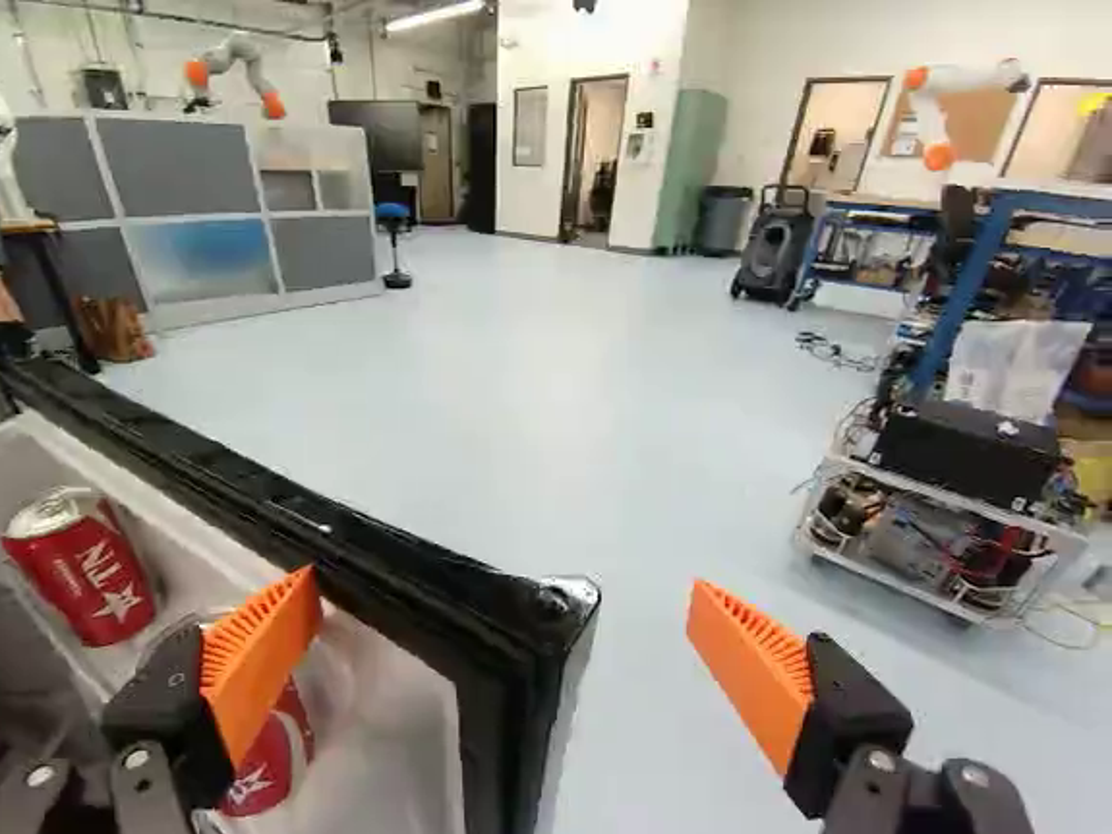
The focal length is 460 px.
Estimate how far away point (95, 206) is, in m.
2.532
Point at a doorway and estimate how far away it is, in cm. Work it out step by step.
Pixel: (844, 107)
Edge pixels: (795, 119), (870, 139)
Size in pixels = √((870 − 795)² + (139 − 119)²) = 78 px
Physical size ≈ 81.9 cm
Distance from the camera = focal length × physical size ÷ size in pixels = 460 × 81.9 ÷ 78 = 483.0 cm
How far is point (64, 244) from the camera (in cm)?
248.9
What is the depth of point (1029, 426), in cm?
101.0
